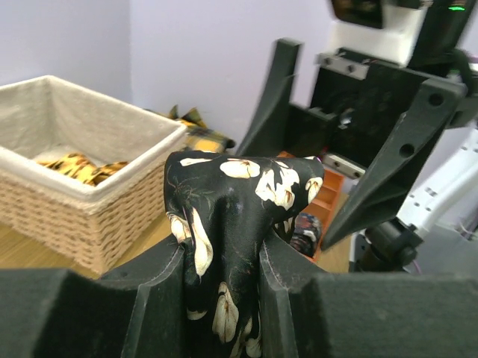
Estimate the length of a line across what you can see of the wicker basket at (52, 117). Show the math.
True span: about 31.3 cm
Edges: (46, 246), (101, 94)
Span in pixels = sqrt((101 - 46)^2 + (246 - 94)^2) = 162 px
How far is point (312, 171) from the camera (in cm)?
12.6
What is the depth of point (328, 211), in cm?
65.8
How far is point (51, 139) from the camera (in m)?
0.689
